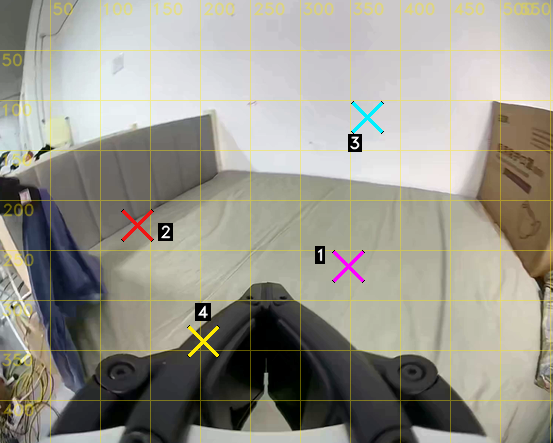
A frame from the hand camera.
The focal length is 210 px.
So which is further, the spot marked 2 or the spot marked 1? spot marked 2
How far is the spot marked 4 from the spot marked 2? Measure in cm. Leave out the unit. 84.6
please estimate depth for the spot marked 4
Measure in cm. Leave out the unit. 6.4
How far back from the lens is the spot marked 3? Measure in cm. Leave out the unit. 84.0
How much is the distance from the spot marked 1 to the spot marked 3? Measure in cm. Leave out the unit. 71.7
